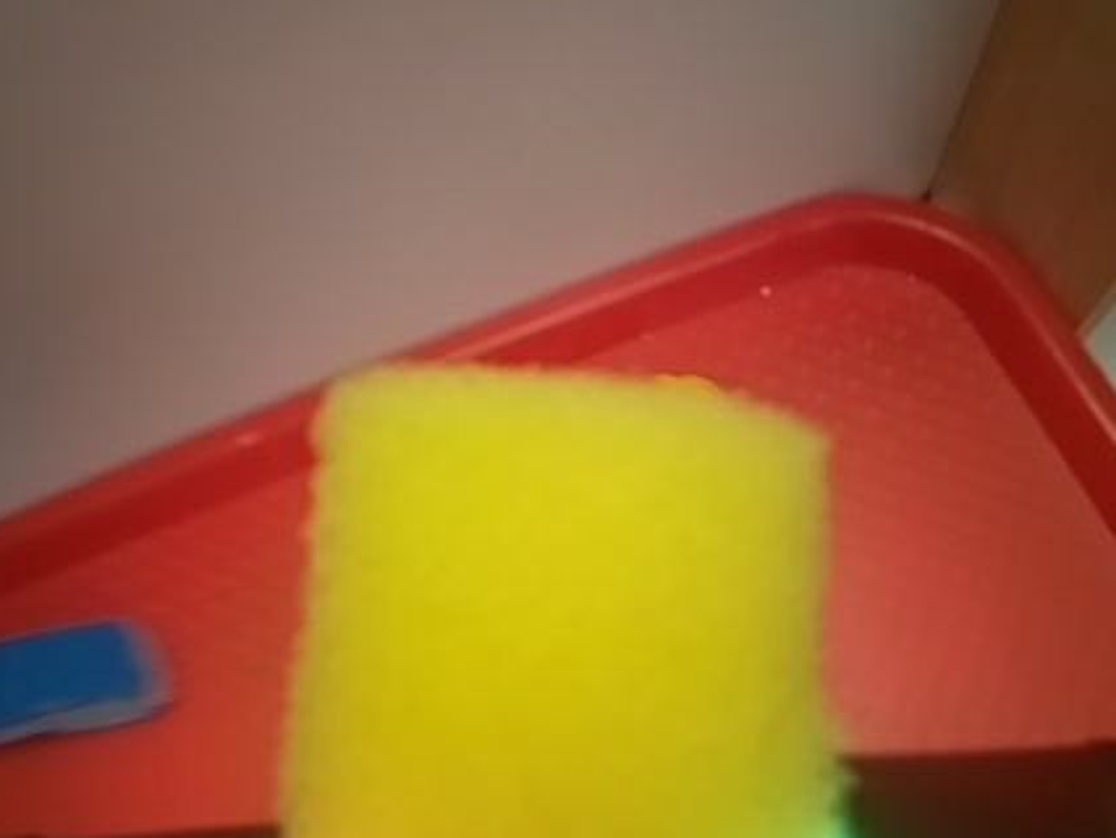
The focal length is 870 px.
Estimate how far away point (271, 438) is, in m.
0.267
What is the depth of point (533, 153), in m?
0.225
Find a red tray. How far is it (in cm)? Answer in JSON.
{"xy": [981, 527], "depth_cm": 24.9}
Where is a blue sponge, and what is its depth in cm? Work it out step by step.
Pixel: (45, 682)
Opposite edges: (39, 632), (58, 735)
Apparent span = sqrt((58 - 39)^2 + (735 - 632)^2) = 105 px
True span ≈ 3.2 cm
Distance = focal length * true span / apparent span = 870 * 3.2 / 105 = 26.5 cm
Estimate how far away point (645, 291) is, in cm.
27.2
